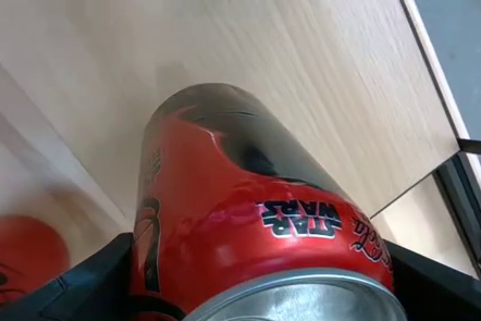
### Lateral offset, tool tip to the red can at x=260, y=254 (millimeters)?
5 millimeters to the left

### Camera-to-red can at x=260, y=254 range?
(A) 64 millimeters
(B) 113 millimeters
A

